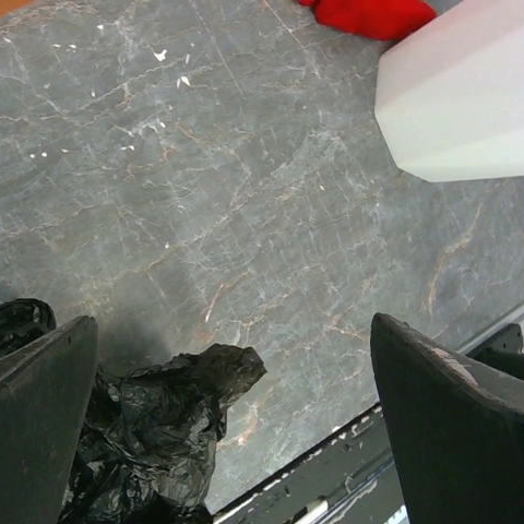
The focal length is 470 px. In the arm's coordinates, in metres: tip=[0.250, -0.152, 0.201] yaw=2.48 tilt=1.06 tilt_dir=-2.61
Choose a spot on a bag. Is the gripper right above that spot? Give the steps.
Bag: at (150, 426)
Where the gripper would land: (74, 308)
Gap right in the picture ≈ 0.011 m
Gap up in the picture ≈ -0.055 m
Picture right, in the arm's axes = (cos(yaw), sin(yaw)) = (cos(2.48), sin(2.48)) = (-0.789, 0.614)
Picture up, in the arm's axes = (-sin(yaw), cos(yaw)) = (-0.614, -0.789)
Move = gap right × picture right + gap up × picture up = 0.011 × (-0.789, 0.614) + (-0.055) × (-0.614, -0.789) = (0.025, 0.050) m
Target = tip + move = (0.250, -0.152) + (0.025, 0.050) = (0.275, -0.102) m
Length of the move = √(0.025² + 0.050²) = 0.056 m
Lined up (within 0.02 m)? 0.056 ≥ 0.02, so no
